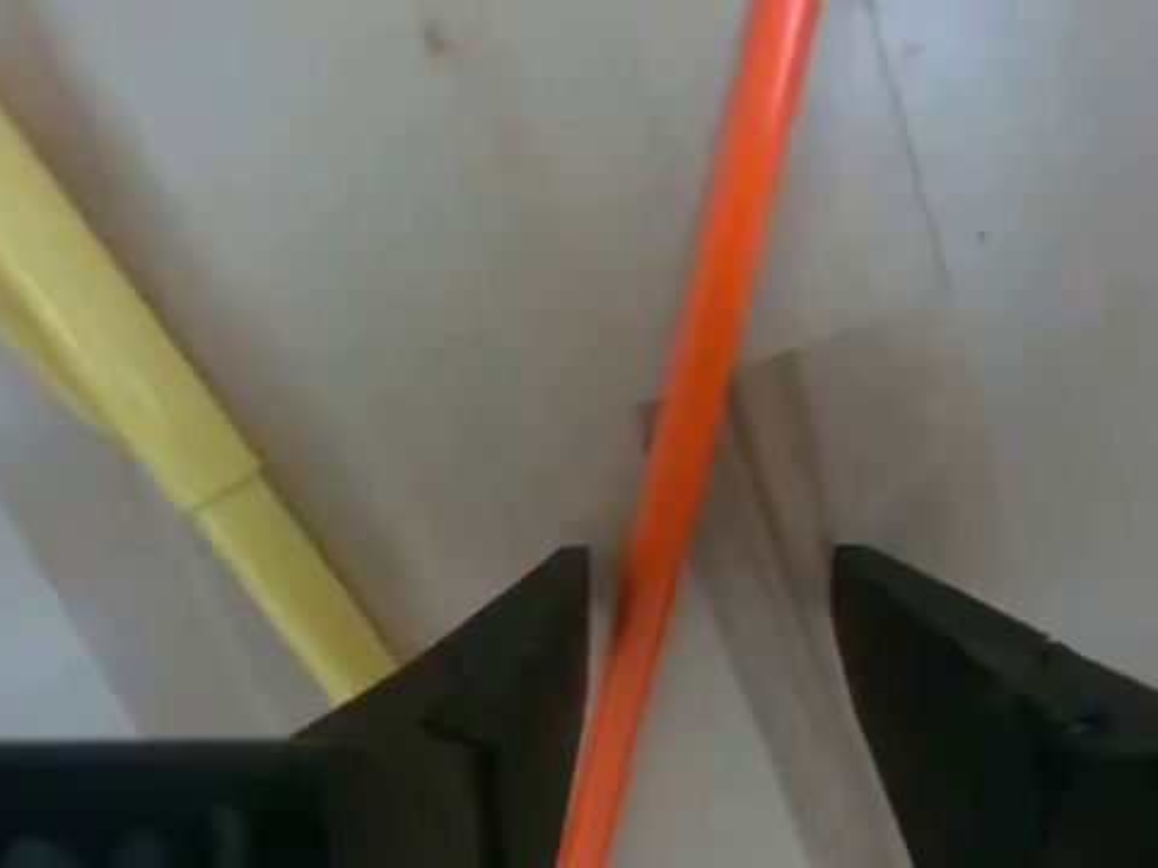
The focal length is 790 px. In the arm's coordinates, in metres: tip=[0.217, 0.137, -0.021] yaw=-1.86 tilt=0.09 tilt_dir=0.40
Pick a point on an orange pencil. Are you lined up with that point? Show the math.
Orange pencil: pixel (681, 483)
Where the gripper would land: (713, 571)
Gap right in the picture ≈ -0.005 m
Gap up in the picture ≈ 0.015 m
Picture right, in the arm's axes = (cos(yaw), sin(yaw)) = (cos(-1.86), sin(-1.86)) = (-0.285, -0.958)
Picture up, in the arm's axes = (-sin(yaw), cos(yaw)) = (0.958, -0.285)
Move = gap right × picture right + gap up × picture up = -0.005 × (-0.285, -0.958) + 0.015 × (0.958, -0.285) = (0.016, 0.001) m
Target = tip + move = (0.217, 0.137) + (0.016, 0.001) = (0.233, 0.138) m
Distance to move = √(0.016² + 0.001²) = 0.016 m
Lined up (within 0.02 m)? 0.016 < 0.02, so yes
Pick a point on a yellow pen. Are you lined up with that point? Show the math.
Yellow pen: pixel (27, 266)
Where the gripper would land: (713, 571)
Gap right in the picture ≈ -0.079 m
Gap up in the picture ≈ 0.042 m
Picture right, in the arm's axes = (cos(yaw), sin(yaw)) = (cos(-1.86), sin(-1.86)) = (-0.285, -0.958)
Picture up, in the arm's axes = (-sin(yaw), cos(yaw)) = (0.958, -0.285)
Move = gap right × picture right + gap up × picture up = -0.079 × (-0.285, -0.958) + 0.042 × (0.958, -0.285) = (0.063, 0.064) m
Target = tip + move = (0.217, 0.137) + (0.063, 0.064) = (0.280, 0.201) m
Distance to move = √(0.063² + 0.064²) = 0.090 m
Lined up (within 0.02 m)? 0.090 ≥ 0.02, so no
